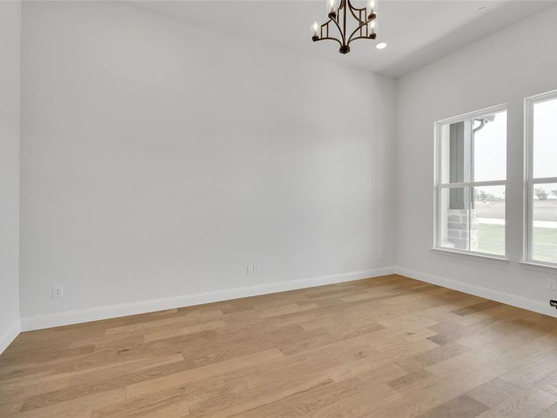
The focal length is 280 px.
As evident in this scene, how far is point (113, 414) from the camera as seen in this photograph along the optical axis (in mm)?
1684

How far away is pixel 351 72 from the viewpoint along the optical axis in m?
4.58

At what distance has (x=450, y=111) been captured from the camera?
163 inches

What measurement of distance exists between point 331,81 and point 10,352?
190 inches

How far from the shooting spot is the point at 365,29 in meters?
3.45

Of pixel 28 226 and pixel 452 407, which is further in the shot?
pixel 28 226

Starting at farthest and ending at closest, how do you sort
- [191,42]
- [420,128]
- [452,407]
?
[420,128], [191,42], [452,407]

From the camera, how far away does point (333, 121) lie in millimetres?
4439

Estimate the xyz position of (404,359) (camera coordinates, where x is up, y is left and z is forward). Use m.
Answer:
(-1.20, -1.00, 2.24)

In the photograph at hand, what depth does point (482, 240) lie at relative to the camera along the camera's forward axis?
3.84 m

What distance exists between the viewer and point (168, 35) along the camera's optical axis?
3.37m

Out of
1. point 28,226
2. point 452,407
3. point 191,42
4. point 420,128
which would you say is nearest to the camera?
point 452,407

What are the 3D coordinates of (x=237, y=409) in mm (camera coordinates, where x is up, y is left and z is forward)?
(-1206, 242, 1716)

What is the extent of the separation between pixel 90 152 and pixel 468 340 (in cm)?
415

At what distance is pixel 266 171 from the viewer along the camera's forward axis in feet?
12.8

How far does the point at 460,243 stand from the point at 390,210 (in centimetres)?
120

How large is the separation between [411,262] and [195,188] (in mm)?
3669

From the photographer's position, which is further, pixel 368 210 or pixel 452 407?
pixel 368 210

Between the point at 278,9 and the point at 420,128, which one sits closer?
the point at 278,9

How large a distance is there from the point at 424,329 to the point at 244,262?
2189 millimetres

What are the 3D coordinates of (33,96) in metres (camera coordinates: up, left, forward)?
(1.09, 2.38, 2.83)

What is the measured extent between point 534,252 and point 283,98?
366 centimetres

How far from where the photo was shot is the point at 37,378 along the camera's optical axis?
80.8 inches
